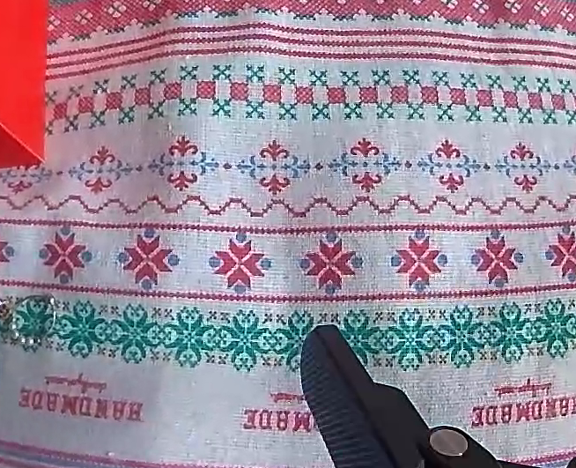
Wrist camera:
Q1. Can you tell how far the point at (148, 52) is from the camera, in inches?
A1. 7.1 inches

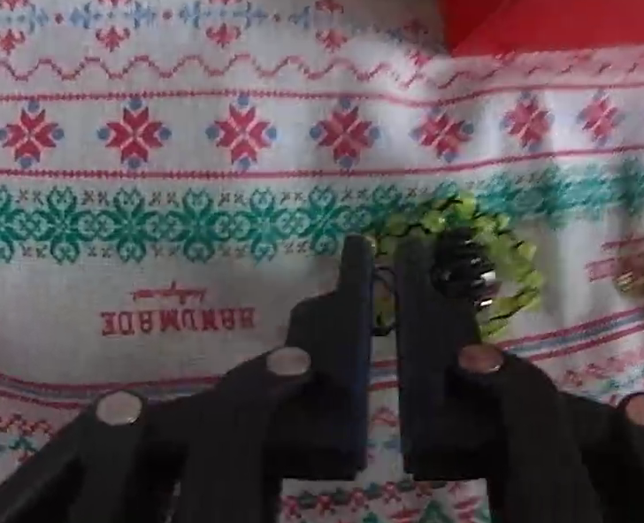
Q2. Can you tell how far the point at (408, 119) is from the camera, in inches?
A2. 5.7 inches

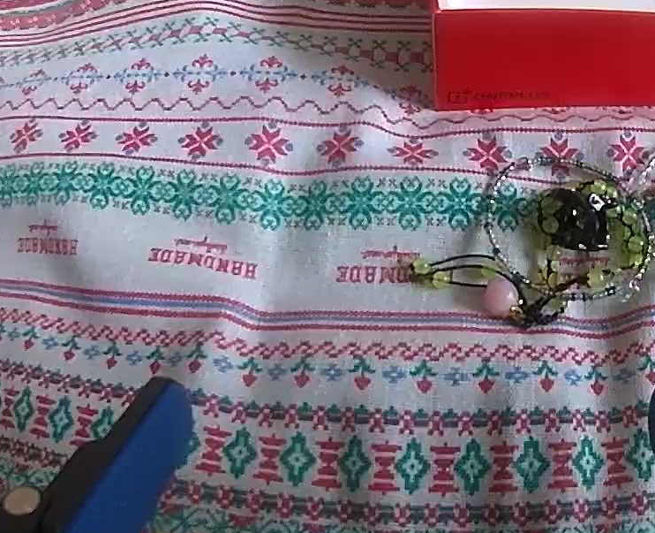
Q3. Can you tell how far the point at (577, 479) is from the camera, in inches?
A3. 5.5 inches

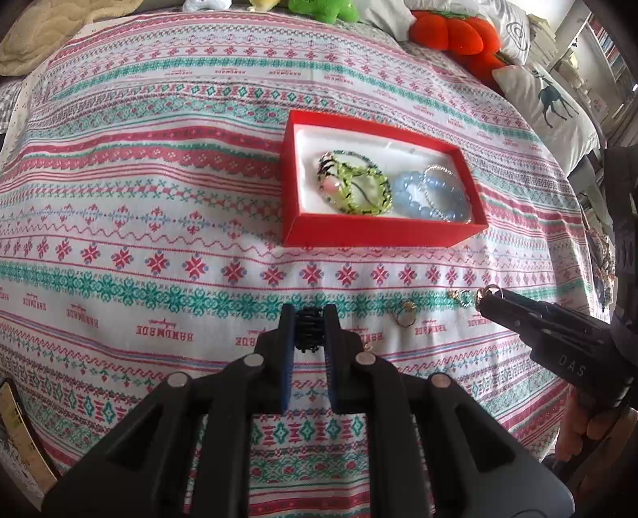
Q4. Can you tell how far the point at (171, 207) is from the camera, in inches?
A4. 6.1 inches

